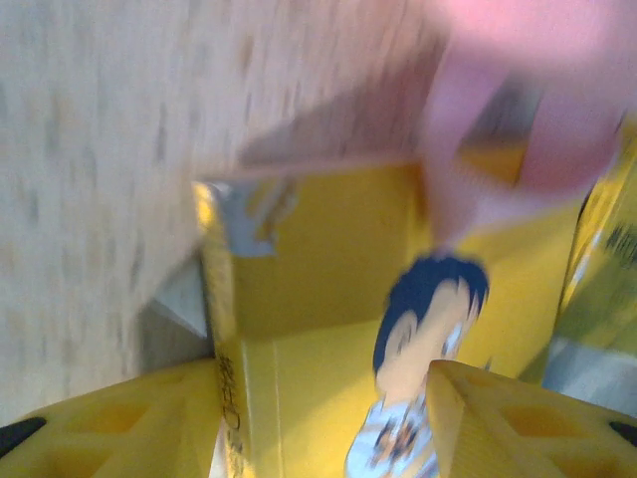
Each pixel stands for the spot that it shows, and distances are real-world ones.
(1) From point 383,324, how far is point 357,353? Reply in plain English.
Solution: The distance is about 1.0cm.
(2) camera to point 383,324 longer than camera to point 593,246? Yes or no?
Solution: no
(3) Point 616,198 is how far from the camera? Reply in plain English.
Solution: Its depth is about 17.9cm.
(4) Point 195,224 is how far from the camera? Reply in plain English.
Solution: The depth is 8.1cm.
(5) How much distance separates the camera from point 213,334? Reply in plain English.
Solution: I'd estimate 8.9cm.
(6) what's the real distance point 195,224 to point 213,334
Reply in plain English.
Solution: I get 2.6cm.
(7) How far does point 616,198 sit from point 421,231? Reply in plain English.
Solution: About 13.8cm.
(8) What's the distance to point 421,231 from the camera position? Reply in plain English.
Solution: Approximately 10.1cm.
